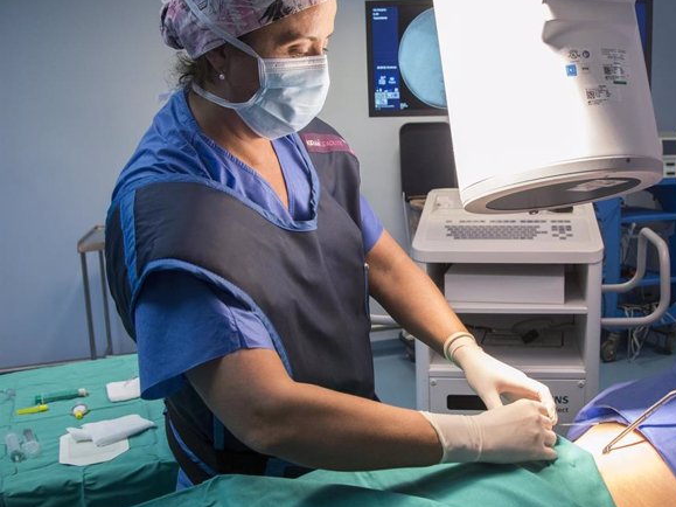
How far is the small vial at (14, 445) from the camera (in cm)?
146.9
